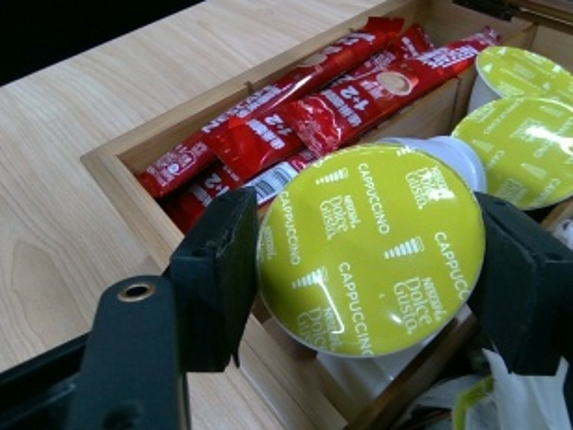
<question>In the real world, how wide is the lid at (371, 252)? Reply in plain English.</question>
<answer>Around 4.5 cm, I'd say.</answer>
